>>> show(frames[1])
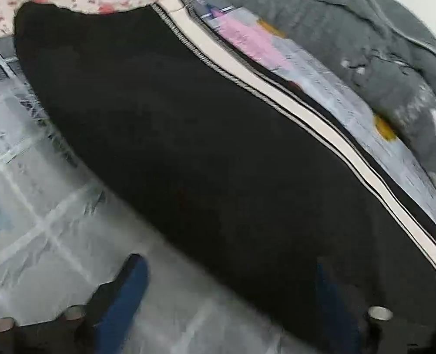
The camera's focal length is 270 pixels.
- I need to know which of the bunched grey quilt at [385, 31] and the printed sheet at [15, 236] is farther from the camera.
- The bunched grey quilt.
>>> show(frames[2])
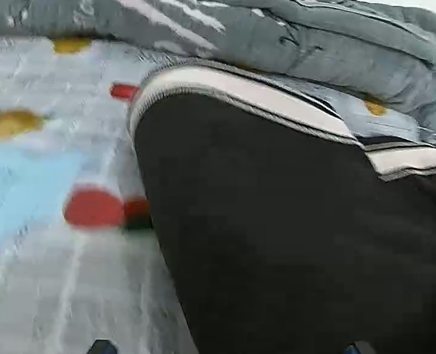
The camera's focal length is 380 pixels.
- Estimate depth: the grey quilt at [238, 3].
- 52.1 centimetres.
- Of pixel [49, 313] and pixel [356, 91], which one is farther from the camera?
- Pixel [356, 91].
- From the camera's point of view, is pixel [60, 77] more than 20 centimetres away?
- Yes.
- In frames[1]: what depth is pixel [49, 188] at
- 10.3 centimetres.
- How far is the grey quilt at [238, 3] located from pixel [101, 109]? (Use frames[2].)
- 27.5 centimetres.
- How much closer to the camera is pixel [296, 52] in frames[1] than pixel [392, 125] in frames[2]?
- 20.4 centimetres.
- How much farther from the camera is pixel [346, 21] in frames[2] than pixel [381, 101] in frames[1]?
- 16.1 centimetres.
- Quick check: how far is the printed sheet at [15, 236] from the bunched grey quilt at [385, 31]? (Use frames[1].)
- 55.1 centimetres.
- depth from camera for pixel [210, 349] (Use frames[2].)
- 15.2 centimetres.
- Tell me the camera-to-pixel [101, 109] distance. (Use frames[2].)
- 38.7 centimetres.
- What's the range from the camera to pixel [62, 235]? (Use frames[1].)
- 9.5 centimetres.
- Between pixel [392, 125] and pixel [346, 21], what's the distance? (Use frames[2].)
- 18.6 centimetres.
